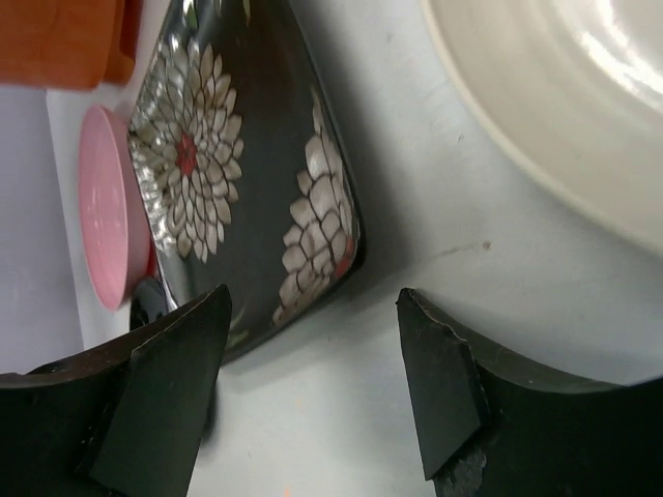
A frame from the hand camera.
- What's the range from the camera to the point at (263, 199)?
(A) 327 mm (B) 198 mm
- B
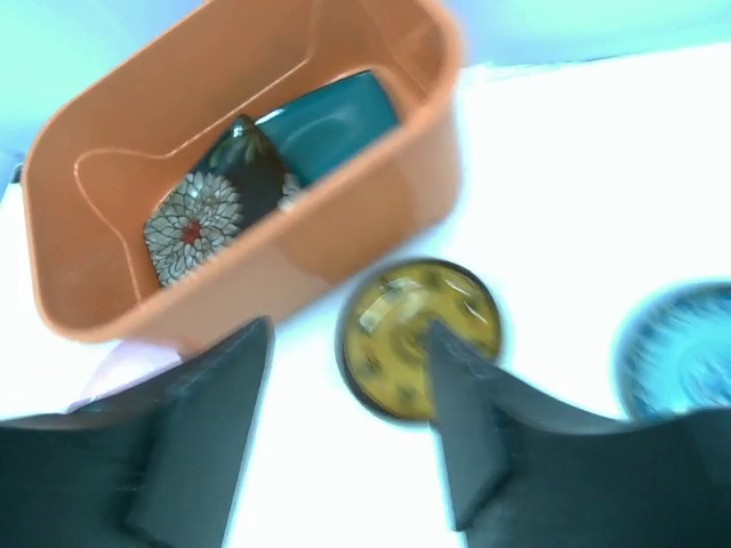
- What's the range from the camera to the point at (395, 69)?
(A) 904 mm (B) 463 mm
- B
